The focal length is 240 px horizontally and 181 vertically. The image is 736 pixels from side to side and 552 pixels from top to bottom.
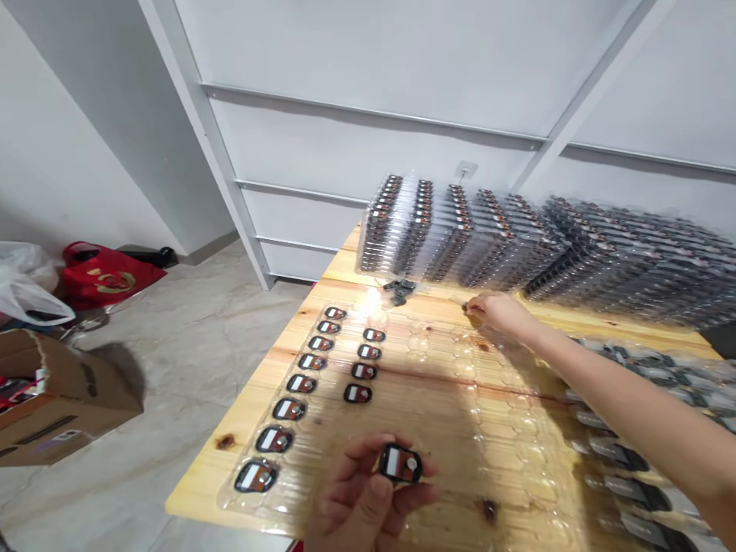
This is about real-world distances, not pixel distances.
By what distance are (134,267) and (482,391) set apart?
1.655 metres

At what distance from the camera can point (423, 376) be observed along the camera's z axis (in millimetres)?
337

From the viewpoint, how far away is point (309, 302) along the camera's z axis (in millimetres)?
431

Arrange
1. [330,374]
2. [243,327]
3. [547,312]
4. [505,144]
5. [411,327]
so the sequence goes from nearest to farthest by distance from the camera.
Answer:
[330,374] → [411,327] → [547,312] → [505,144] → [243,327]

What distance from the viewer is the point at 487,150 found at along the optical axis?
2.075 feet

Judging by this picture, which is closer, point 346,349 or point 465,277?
point 346,349

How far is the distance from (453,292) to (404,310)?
131 mm

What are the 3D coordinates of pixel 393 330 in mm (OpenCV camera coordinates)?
(43, 118, 395)

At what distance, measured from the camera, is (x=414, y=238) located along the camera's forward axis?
0.421m

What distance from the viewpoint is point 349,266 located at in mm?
537

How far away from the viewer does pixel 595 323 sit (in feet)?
1.496

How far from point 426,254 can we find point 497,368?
268 mm

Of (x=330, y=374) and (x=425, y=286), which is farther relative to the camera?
(x=425, y=286)

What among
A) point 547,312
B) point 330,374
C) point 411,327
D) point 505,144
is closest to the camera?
point 330,374

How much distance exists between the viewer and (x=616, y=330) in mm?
450

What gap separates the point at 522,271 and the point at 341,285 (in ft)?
1.111

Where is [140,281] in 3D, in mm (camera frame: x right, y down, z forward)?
(-1173, 35, 1341)

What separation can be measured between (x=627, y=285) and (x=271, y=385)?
0.604 m

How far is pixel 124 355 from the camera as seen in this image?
1.099 metres

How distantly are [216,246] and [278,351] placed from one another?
4.863 ft

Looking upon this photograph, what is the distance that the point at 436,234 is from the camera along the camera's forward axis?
0.407m

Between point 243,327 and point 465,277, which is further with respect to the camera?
point 243,327

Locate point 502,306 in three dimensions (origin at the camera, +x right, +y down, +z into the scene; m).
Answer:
(0.199, 0.060, 0.349)
